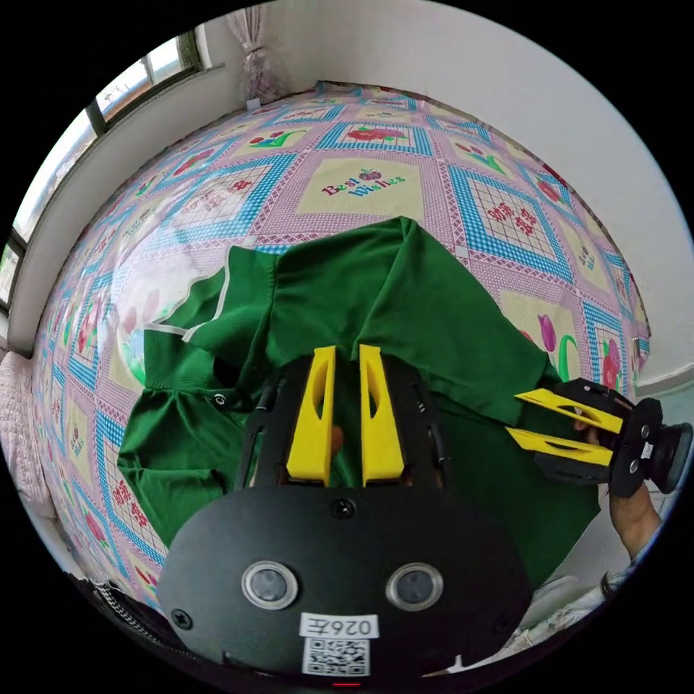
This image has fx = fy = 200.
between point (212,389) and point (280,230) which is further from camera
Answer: point (280,230)
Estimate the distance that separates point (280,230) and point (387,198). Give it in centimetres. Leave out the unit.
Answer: 16.1
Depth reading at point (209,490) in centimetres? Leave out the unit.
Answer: 15.2
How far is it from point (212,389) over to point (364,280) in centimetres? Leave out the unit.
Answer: 18.4
